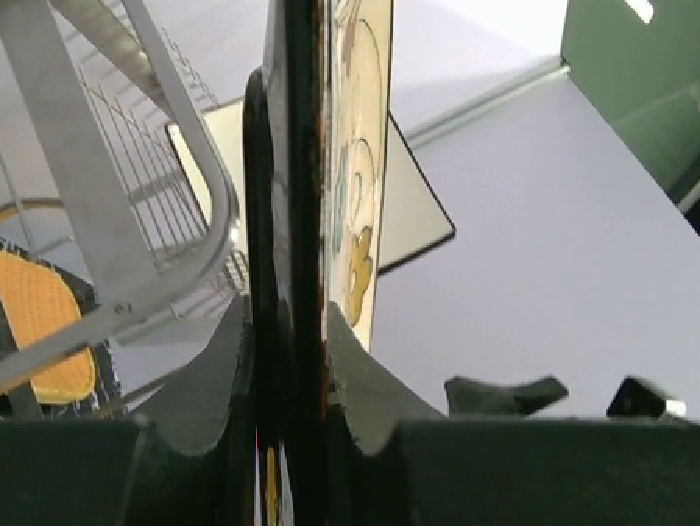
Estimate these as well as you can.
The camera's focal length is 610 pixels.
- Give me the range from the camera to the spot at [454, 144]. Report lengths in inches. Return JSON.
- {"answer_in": 42.5}
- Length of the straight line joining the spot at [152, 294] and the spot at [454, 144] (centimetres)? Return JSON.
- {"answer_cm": 89.9}
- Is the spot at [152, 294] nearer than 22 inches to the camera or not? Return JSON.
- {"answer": true}
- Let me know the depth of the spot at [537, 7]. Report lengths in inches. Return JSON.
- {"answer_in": 36.8}
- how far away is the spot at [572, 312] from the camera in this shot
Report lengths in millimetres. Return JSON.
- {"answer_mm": 952}
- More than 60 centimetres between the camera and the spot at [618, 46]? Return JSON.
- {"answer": true}
